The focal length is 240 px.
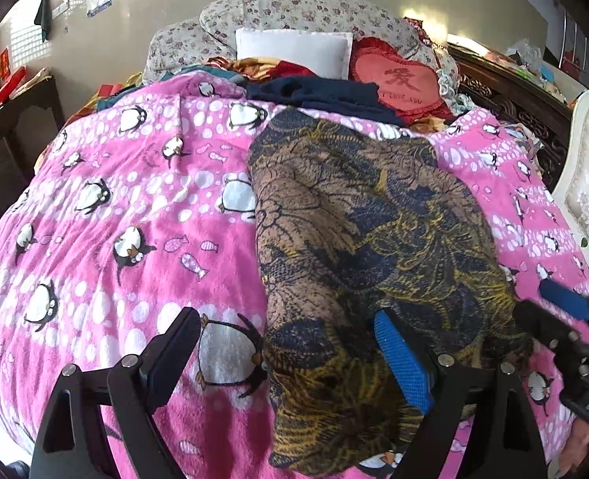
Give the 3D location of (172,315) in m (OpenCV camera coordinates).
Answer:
(-0.077, 0.048, 0.133)

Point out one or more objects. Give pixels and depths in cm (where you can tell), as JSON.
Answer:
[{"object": "red heart cushion", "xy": [399, 84], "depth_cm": 64.3}, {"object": "floral quilt", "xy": [289, 13]}, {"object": "dark blue cloth", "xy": [321, 91], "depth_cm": 37.8}, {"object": "small patterned garment", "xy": [368, 261], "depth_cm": 15.6}, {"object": "white pillow", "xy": [293, 49], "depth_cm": 60.3}, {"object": "white padded headboard", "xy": [584, 182]}]

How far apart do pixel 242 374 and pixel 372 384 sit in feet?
0.243

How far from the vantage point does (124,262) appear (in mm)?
154

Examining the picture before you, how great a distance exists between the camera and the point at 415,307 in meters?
0.133

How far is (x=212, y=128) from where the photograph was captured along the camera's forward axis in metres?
0.269

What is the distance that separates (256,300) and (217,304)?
26 mm

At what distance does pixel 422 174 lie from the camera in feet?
0.711

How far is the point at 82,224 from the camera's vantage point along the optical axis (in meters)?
0.180

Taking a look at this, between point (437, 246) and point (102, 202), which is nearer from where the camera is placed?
point (437, 246)

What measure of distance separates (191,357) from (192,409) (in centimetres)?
3.2

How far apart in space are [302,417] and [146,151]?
0.309 m

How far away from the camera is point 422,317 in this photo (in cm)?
12.8

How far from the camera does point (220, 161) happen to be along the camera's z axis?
24.1 cm

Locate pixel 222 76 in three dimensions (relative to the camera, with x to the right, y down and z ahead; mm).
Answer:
(-195, -451, 535)

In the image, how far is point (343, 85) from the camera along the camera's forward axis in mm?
395

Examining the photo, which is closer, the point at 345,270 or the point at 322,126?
the point at 345,270
